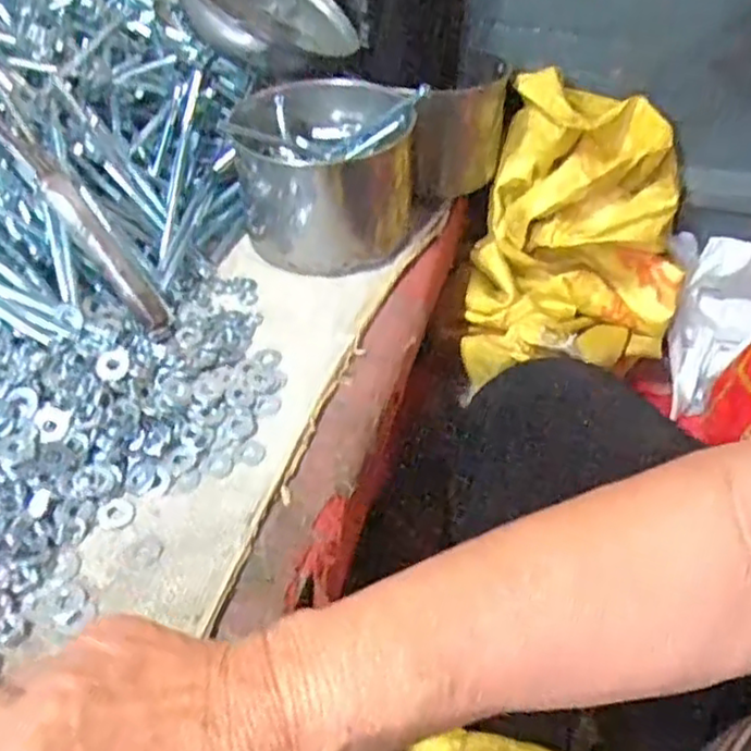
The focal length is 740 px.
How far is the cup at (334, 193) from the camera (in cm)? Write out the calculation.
Opposite edges: (322, 79), (322, 276)
True size ≈ 15.1 cm
Apparent size = 276 - 79 = 197 px
Depth = focal length * true size / apparent size = 740 * 15.1 / 197 = 56.7 cm
